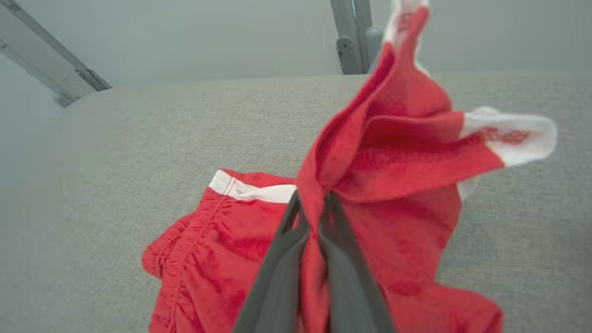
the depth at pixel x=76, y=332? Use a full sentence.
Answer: Seen from the camera, pixel x=76, y=332 lies at a depth of 0.228 m.
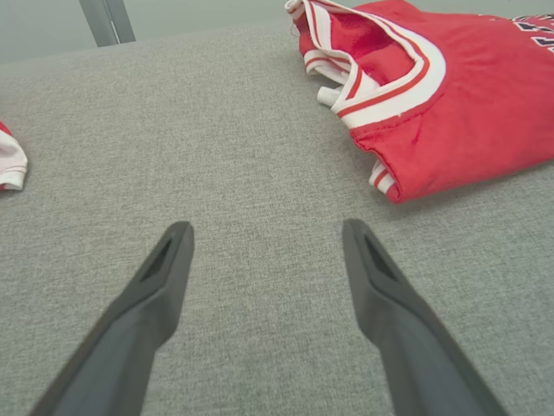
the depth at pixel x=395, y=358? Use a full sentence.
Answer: Seen from the camera, pixel x=395, y=358 lies at a depth of 0.076 m.
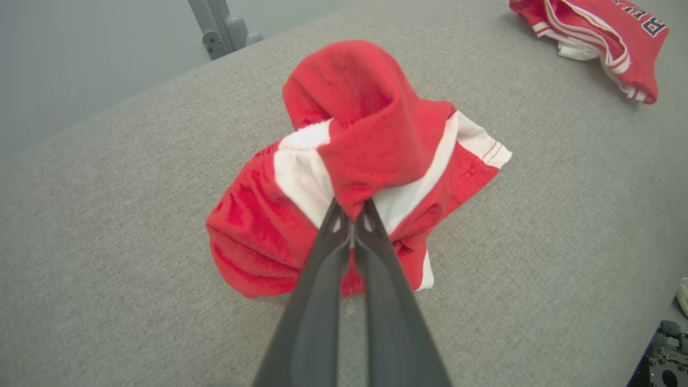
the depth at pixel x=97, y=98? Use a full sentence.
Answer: Seen from the camera, pixel x=97, y=98 lies at a depth of 0.445 m.
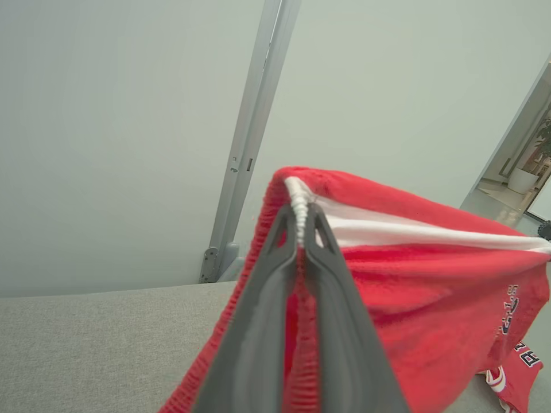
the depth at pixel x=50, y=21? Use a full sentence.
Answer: Seen from the camera, pixel x=50, y=21 lies at a depth of 0.377 m.
